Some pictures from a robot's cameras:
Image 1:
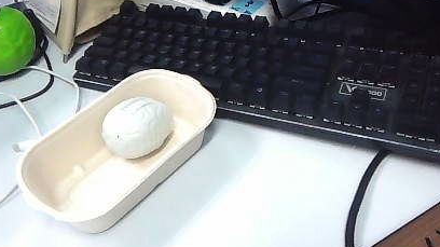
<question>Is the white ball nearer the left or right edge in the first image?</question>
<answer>left</answer>
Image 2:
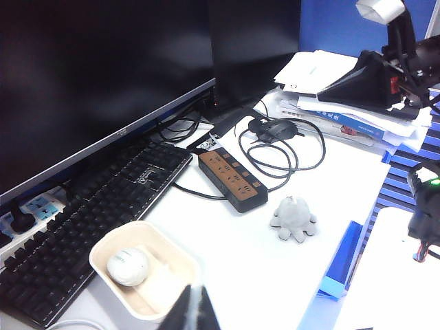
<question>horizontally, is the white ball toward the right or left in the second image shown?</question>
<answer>left</answer>
